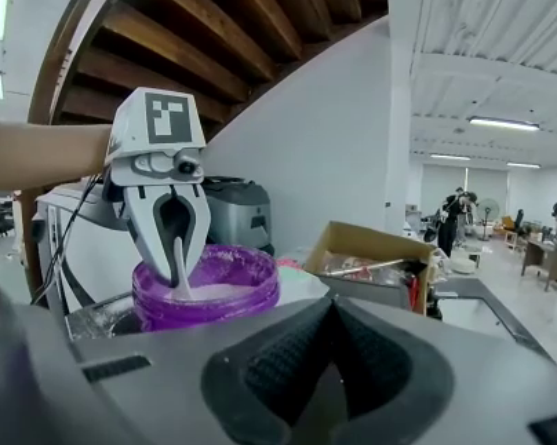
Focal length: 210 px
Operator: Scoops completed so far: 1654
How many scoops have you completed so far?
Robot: I have completed 1654 scoops so far.
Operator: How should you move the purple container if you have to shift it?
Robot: Keep it upright and move slowly.
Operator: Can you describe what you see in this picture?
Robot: In a bright, white-walled workspace, a hand-held gripper with a black-and-white marker on it reaches into a purple container of pale powder, with an open cardboard box of odds and ends nearby and a person in dark clothes in the background.
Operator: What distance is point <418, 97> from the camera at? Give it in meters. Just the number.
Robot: 2.28
